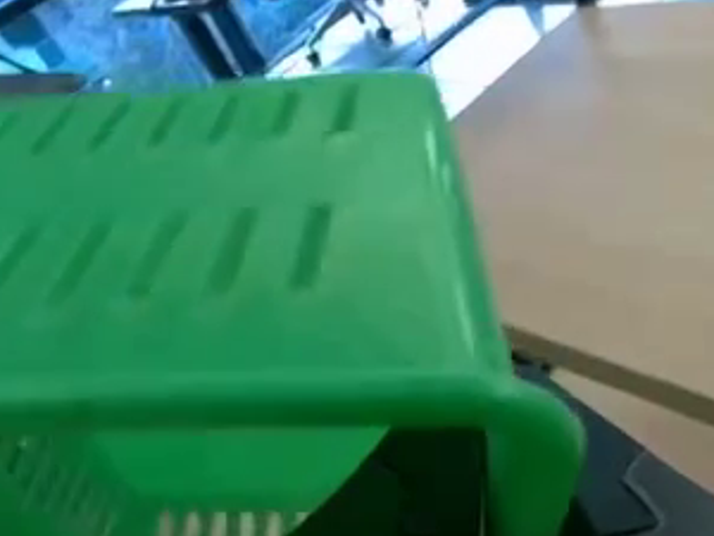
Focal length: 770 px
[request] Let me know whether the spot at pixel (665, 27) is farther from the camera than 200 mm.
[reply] yep
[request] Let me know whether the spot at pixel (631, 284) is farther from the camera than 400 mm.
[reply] nope
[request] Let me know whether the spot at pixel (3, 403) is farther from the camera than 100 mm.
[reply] nope
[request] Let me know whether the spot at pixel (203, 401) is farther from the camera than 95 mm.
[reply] nope
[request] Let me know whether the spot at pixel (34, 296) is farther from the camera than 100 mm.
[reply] nope
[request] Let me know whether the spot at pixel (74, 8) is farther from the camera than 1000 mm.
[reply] yep
